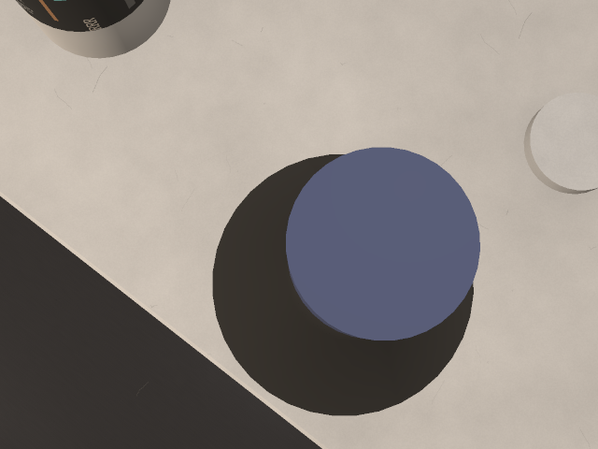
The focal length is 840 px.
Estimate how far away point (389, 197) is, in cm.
13.0
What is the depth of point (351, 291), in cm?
12.8
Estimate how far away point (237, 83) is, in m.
0.442
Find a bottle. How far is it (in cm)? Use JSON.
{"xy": [355, 271], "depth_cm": 12.8}
